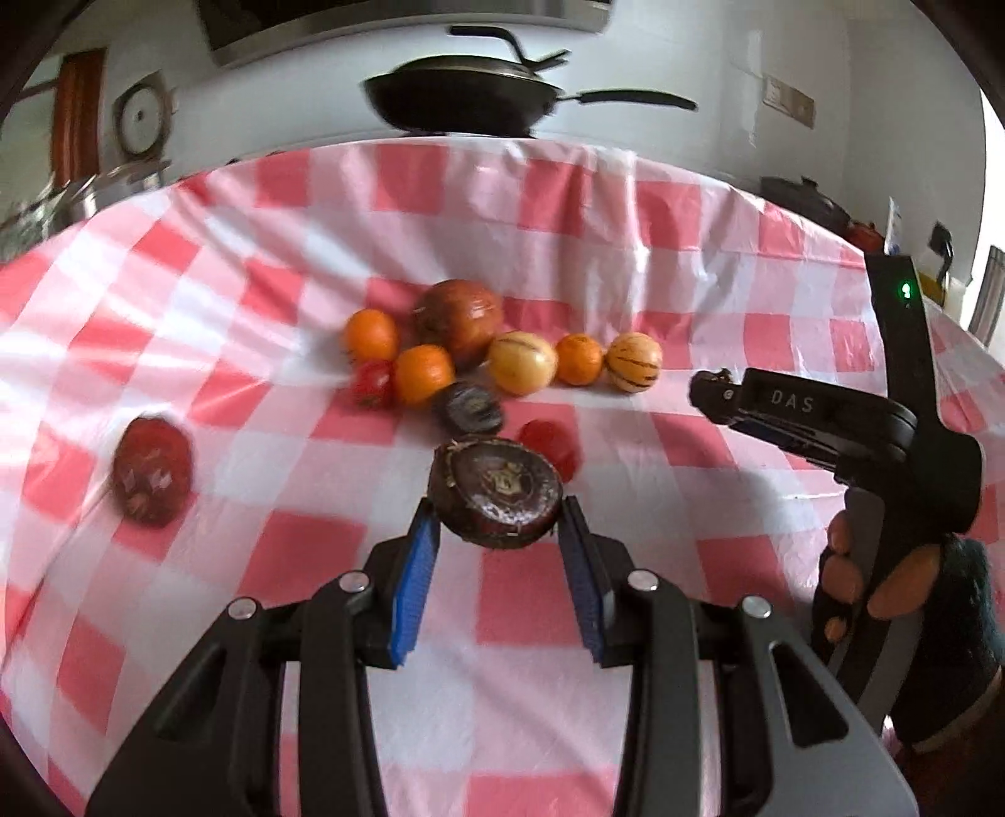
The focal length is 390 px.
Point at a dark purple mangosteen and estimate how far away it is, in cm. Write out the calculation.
Pixel: (497, 497)
Edges: (429, 477), (561, 509)
Size in the image = sqrt((561 - 429)^2 + (509 - 477)^2) = 136 px
Physical size ≈ 4.1 cm
Distance from the camera = focal length * physical size / size in the image = 390 * 4.1 / 136 = 11.8 cm
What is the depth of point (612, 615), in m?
0.072
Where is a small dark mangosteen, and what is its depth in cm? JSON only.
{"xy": [472, 407], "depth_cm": 22.2}
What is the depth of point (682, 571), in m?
0.167
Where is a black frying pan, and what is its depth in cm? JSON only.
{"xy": [459, 95], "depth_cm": 37.6}
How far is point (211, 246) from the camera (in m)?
0.240
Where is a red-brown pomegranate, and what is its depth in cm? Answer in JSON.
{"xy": [462, 318], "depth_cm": 25.4}
